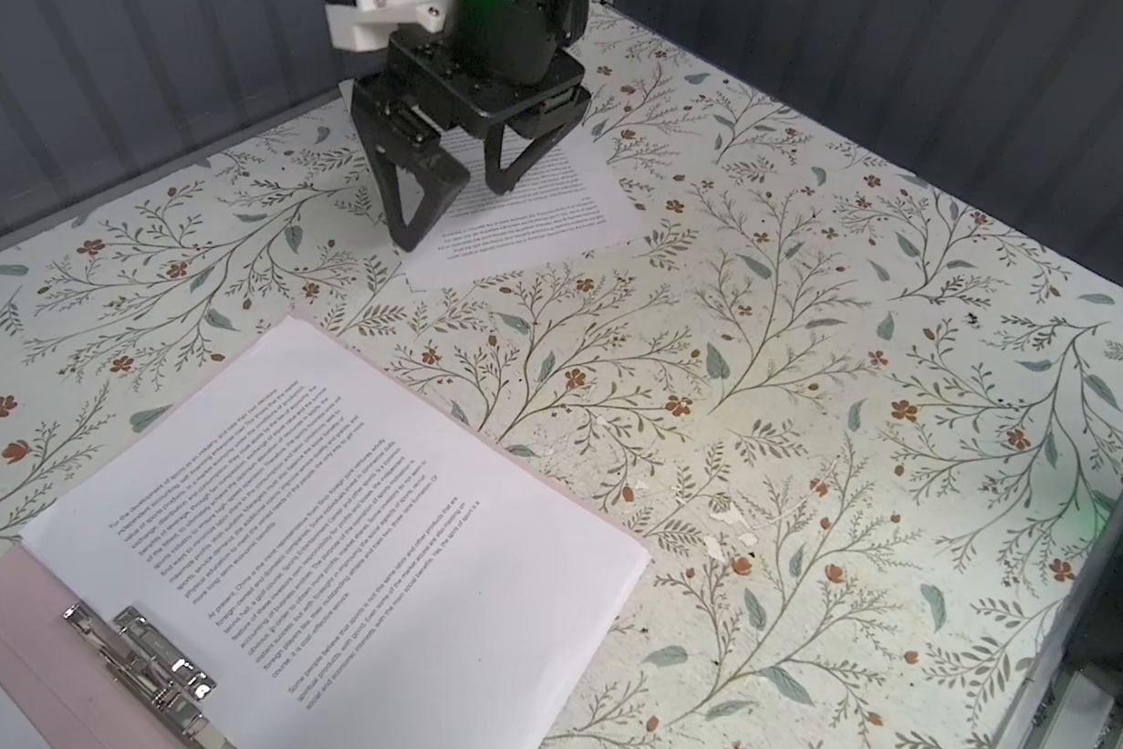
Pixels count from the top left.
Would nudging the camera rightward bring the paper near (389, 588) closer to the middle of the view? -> no
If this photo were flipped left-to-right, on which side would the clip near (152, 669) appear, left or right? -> right
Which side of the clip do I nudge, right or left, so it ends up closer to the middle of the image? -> left
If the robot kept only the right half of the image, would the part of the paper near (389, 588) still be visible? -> no
